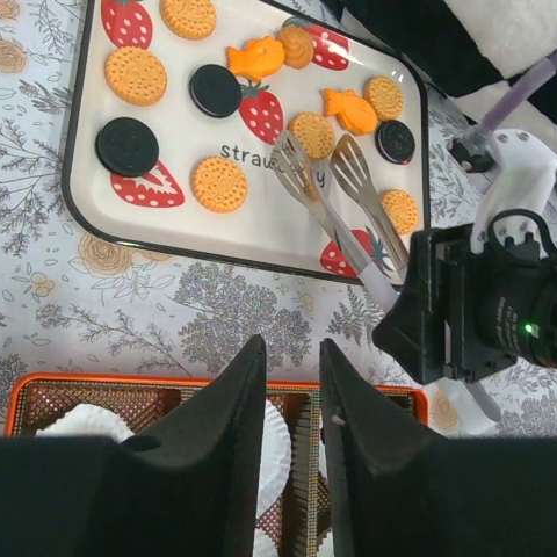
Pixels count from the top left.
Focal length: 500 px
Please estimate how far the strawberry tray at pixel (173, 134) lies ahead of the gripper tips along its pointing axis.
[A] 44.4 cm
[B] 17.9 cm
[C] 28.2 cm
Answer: [C]
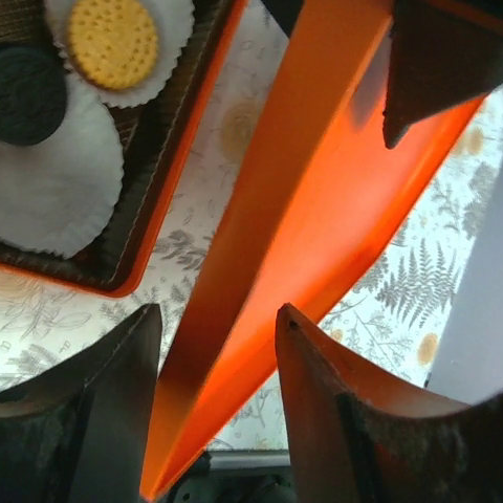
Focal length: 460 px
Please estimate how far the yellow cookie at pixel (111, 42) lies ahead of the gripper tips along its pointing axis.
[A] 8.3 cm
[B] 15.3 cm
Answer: [B]
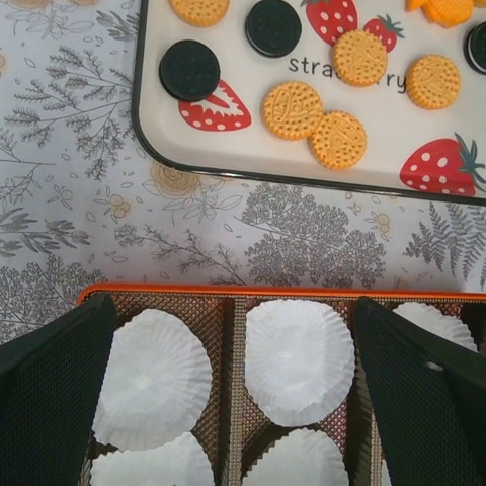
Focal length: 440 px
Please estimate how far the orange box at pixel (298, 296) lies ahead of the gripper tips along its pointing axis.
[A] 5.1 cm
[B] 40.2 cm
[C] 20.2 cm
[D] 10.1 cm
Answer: [D]
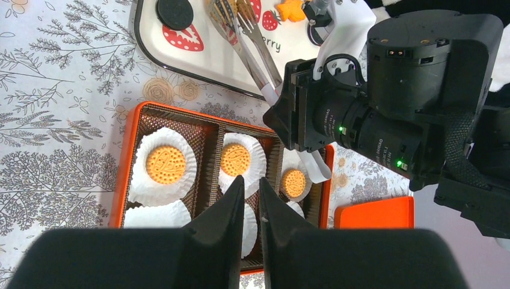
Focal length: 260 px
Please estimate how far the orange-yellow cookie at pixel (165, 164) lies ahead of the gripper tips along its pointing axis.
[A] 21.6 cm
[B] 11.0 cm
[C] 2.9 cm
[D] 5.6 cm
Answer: [B]
